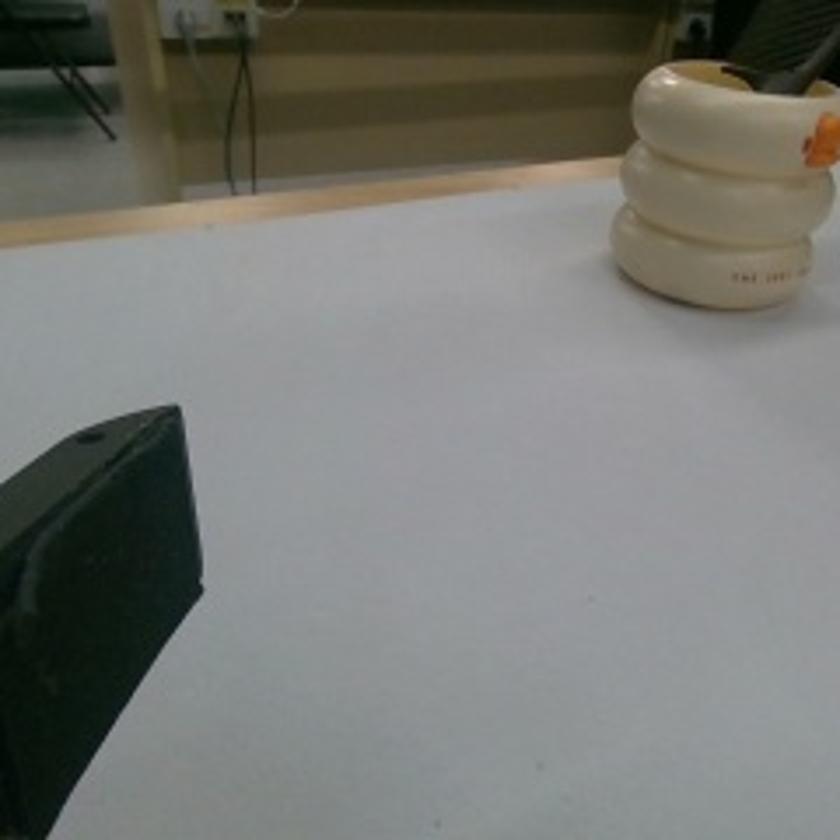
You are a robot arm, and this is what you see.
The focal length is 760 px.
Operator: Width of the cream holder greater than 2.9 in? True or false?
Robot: True.
